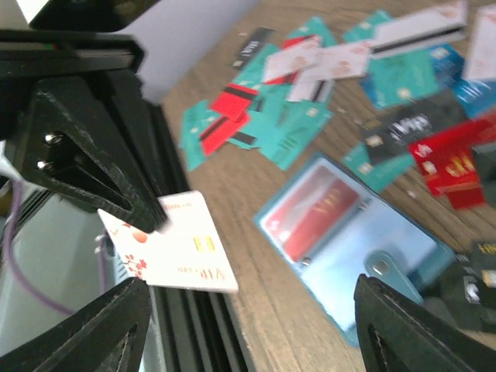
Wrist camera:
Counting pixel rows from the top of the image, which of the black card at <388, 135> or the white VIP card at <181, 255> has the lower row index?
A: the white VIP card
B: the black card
B
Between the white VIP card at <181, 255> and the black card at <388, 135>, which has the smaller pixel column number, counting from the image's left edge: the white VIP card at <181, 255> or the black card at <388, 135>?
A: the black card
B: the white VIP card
B
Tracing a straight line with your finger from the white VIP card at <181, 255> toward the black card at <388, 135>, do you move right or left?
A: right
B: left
A
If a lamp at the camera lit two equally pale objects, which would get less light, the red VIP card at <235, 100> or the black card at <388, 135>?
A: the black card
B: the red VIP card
B
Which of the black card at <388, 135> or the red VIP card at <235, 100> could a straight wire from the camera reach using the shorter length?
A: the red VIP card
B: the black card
B
